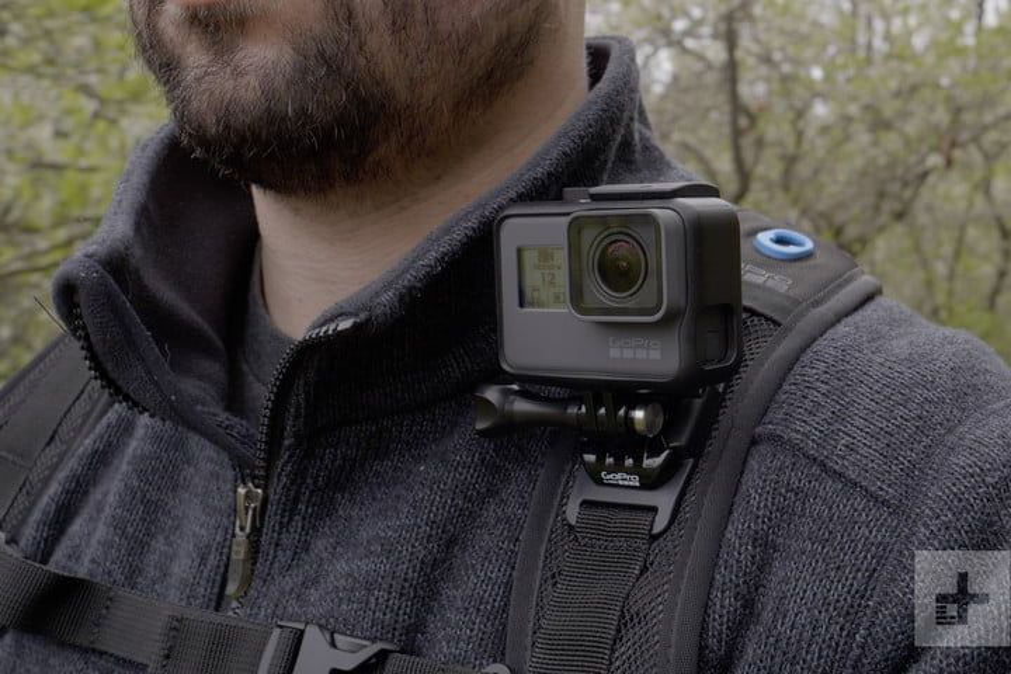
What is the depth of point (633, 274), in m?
0.45
